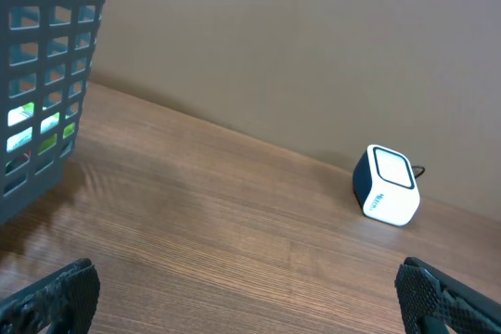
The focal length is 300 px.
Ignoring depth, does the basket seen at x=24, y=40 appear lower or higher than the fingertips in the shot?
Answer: Higher.
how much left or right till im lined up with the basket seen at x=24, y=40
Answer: 142 millimeters left.
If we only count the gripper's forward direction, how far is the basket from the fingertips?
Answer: 134 millimeters.
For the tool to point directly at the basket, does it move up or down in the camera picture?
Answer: Up.
